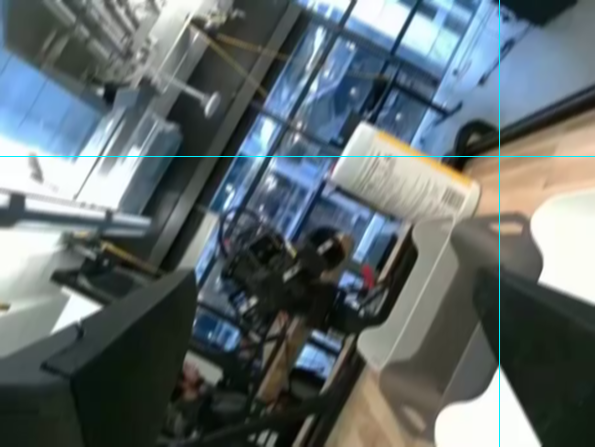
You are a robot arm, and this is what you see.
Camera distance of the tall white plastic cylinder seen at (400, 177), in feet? 2.0 ft
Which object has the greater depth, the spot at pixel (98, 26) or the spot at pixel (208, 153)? the spot at pixel (208, 153)
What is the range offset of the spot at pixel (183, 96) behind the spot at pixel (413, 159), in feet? 12.2 ft
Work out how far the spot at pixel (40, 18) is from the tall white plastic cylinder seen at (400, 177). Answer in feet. 8.9 ft
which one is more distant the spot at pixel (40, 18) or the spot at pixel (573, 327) the spot at pixel (40, 18)
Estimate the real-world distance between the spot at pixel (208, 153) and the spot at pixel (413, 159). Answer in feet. 12.9 ft
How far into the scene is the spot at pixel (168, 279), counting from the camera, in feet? 0.3 ft
